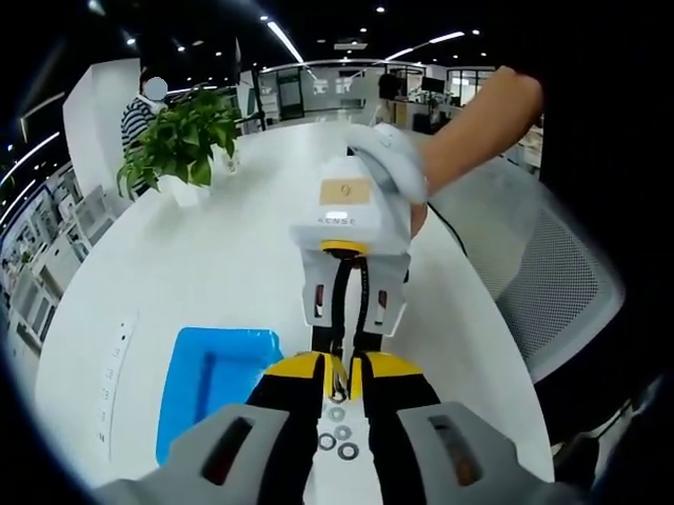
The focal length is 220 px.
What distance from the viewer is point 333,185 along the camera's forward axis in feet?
0.364

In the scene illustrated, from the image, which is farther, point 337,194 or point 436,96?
point 436,96

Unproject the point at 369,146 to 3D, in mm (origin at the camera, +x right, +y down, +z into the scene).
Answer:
(14, -56, 108)

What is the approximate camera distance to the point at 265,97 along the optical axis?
456.7cm

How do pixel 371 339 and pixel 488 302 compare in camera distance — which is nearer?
pixel 371 339

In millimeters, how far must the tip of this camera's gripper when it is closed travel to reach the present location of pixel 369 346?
50

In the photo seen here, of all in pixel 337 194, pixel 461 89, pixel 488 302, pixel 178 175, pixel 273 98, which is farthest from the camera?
pixel 273 98

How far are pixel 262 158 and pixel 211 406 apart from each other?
35.16 inches

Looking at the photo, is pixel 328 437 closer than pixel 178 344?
Yes

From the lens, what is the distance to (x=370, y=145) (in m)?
0.107

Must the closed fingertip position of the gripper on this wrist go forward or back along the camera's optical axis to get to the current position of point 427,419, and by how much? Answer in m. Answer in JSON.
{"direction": "back", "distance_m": 0.062}

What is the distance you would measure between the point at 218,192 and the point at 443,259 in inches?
25.11

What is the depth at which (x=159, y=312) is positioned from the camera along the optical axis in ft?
0.867

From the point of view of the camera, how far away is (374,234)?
0.107 metres

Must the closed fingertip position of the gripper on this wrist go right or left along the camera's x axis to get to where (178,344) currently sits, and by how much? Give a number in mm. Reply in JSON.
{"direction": "left", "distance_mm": 179}

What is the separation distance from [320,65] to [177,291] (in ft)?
20.229

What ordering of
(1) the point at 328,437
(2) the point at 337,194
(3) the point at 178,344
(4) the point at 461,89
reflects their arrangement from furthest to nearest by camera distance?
1. (4) the point at 461,89
2. (3) the point at 178,344
3. (1) the point at 328,437
4. (2) the point at 337,194

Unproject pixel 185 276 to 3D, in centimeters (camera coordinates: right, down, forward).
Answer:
(-28.1, 4.2, 32.8)

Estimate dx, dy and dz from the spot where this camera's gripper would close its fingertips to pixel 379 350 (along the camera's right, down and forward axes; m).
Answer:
(0.026, 0.018, 0.046)

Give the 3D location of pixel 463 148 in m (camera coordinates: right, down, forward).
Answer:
(0.124, -0.106, 0.183)

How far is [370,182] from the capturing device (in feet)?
0.358

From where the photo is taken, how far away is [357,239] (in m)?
0.110

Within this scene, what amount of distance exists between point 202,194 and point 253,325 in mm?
495

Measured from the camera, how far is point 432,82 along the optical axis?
3.556 m

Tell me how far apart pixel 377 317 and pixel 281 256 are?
234 millimetres

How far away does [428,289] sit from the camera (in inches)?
11.27
